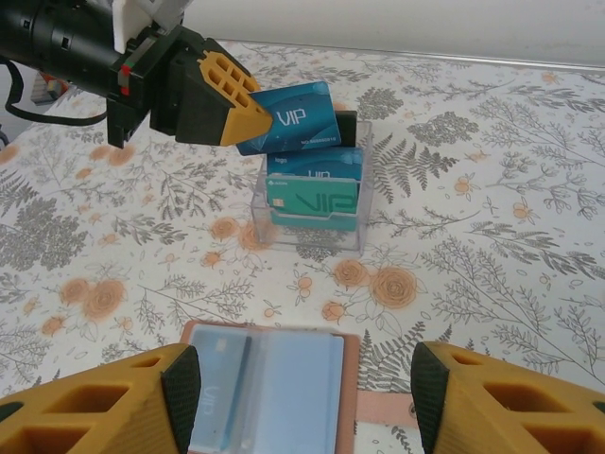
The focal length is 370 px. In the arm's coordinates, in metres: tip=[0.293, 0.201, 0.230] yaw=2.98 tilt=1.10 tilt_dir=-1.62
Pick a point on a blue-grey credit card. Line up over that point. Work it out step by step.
Blue-grey credit card: at (305, 125)
Where the gripper would land: (368, 448)
Error right in the image ≈ -0.017 m
Error up in the image ≈ 0.200 m
Image right, in the arm's axes = (cos(yaw), sin(yaw)) = (cos(2.98), sin(2.98)) = (-0.987, 0.161)
Image up, in the arm's axes = (-sin(yaw), cos(yaw)) = (-0.161, -0.987)
Move = error right · image right + error up · image up = -0.017 · (-0.987, 0.161) + 0.200 · (-0.161, -0.987) = (-0.015, -0.200) m
Goal = tip + move = (0.293, 0.201) + (-0.015, -0.200) = (0.278, 0.001) m
Length of the move = √((-0.015)² + (-0.200)²) = 0.201 m
Lined up before moving (within 0.02 m)? 0.201 ≥ 0.02, so no
